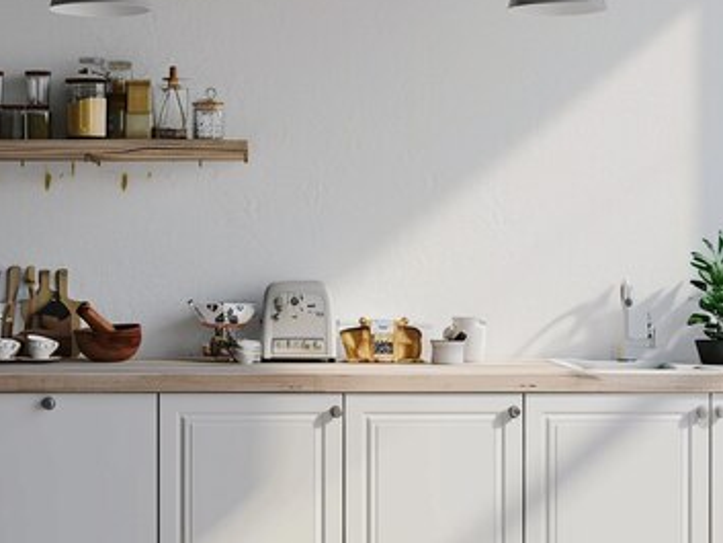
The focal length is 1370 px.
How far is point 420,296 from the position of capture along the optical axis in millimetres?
5043

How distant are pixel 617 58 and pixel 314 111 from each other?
1125mm

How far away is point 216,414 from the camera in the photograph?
442cm

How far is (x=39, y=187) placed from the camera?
4.94 m

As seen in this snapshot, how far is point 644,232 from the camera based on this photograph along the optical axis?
5.12m

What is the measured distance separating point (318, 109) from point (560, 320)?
3.84 feet

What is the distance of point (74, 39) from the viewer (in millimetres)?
4935

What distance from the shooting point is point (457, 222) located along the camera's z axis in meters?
5.05

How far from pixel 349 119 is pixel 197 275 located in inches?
31.2

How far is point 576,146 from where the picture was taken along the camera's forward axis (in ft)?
16.7

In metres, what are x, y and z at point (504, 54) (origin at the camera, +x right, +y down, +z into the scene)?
(0.52, -0.79, 5.06)

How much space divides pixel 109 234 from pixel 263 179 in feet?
1.96

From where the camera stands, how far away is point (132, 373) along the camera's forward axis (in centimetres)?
442

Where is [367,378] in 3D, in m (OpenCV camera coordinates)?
(0.02, 0.34, 4.43)

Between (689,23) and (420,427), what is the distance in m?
1.85

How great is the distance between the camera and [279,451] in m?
4.44

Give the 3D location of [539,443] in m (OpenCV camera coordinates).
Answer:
(0.57, 0.56, 4.51)

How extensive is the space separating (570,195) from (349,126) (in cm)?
85
